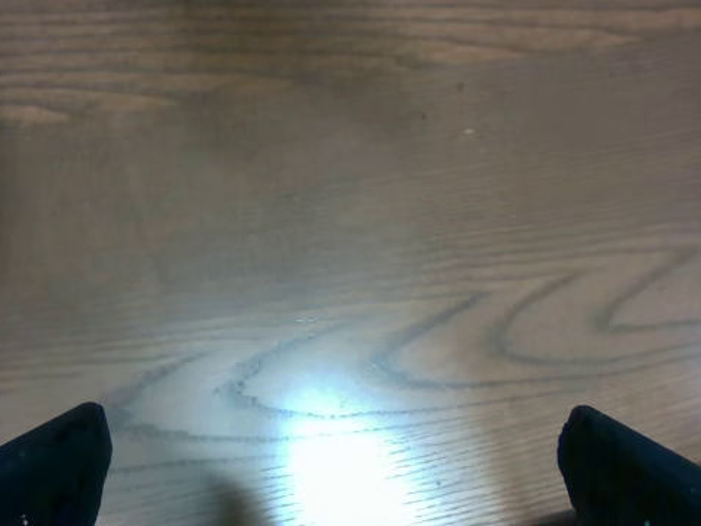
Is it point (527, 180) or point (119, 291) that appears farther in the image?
point (527, 180)

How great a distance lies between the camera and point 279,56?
348mm

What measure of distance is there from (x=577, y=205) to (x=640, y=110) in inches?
3.81

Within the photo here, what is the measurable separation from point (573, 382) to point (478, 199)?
6.72 inches

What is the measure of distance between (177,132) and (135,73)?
50 mm

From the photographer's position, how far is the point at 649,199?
40.3 cm

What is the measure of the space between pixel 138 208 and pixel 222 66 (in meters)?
0.12

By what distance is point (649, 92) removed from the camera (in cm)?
40.0

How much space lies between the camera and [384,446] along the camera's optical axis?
371mm

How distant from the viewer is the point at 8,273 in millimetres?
320

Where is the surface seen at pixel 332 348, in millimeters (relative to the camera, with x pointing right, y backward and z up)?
(-14, -361, -65)

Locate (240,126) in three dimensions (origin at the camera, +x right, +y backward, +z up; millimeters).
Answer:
(-81, -344, 100)

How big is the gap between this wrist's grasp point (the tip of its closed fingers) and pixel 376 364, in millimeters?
277

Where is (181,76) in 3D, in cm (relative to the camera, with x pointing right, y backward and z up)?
(-12.2, -33.6, 13.4)

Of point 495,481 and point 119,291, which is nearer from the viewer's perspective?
point 119,291

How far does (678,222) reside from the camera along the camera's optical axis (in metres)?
0.41

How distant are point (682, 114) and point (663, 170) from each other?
50mm

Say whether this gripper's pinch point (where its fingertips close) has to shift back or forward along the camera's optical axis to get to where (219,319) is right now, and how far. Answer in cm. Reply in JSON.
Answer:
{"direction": "forward", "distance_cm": 25.1}

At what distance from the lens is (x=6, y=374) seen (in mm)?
322

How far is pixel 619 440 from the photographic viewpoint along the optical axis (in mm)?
79

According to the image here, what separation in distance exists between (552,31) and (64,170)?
1.267ft

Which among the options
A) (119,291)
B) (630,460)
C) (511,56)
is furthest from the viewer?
(511,56)

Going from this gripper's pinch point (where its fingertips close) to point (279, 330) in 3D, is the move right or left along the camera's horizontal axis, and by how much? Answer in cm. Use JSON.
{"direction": "left", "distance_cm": 4.9}

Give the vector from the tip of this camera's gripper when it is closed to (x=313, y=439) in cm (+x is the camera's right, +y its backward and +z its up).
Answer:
(-2.4, -26.6, -10.0)

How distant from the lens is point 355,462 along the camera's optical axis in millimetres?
367

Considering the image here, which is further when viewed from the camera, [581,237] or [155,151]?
[581,237]

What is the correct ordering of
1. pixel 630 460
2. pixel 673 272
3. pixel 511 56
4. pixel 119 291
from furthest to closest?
1. pixel 673 272
2. pixel 511 56
3. pixel 119 291
4. pixel 630 460
